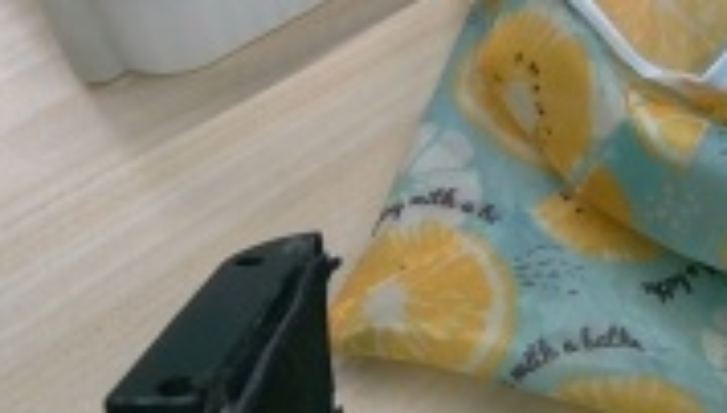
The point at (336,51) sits 26 centimetres from the camera.
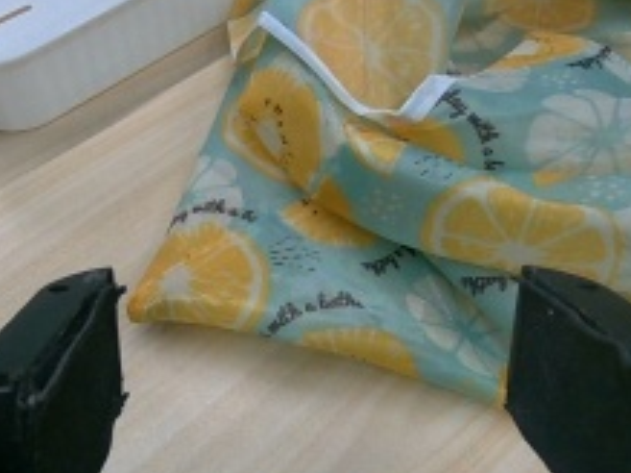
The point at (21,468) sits 6 centimetres from the camera.
